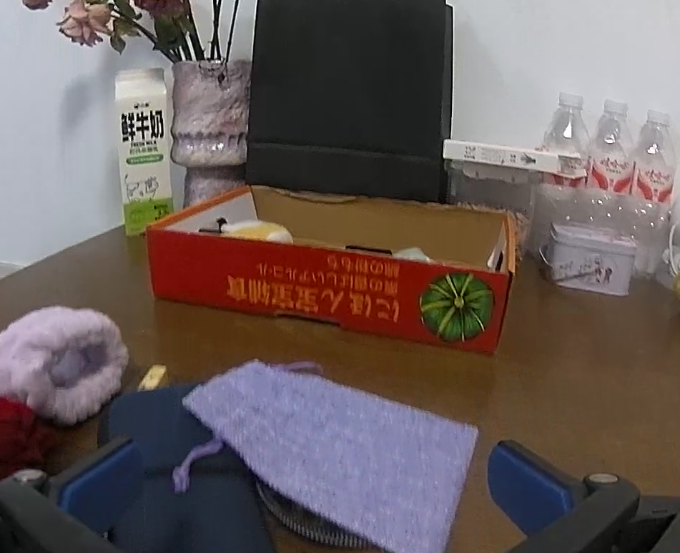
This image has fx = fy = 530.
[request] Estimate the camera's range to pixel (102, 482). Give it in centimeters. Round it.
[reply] 10 centimeters
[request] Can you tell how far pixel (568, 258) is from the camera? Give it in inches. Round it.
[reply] 23 inches
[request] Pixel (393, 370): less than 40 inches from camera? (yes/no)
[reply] Yes
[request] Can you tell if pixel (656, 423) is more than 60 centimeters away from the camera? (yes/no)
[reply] No
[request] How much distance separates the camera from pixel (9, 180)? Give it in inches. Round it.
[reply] 39 inches
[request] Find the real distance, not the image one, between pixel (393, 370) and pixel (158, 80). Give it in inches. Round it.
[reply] 21 inches
